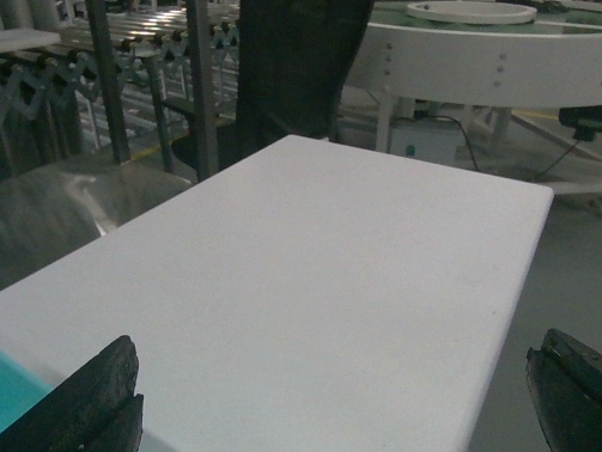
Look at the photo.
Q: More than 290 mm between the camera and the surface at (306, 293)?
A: Yep
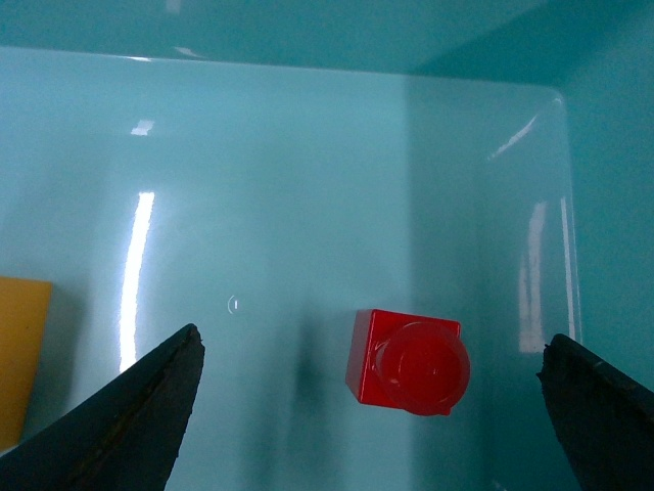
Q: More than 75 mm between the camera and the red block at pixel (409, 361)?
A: Yep
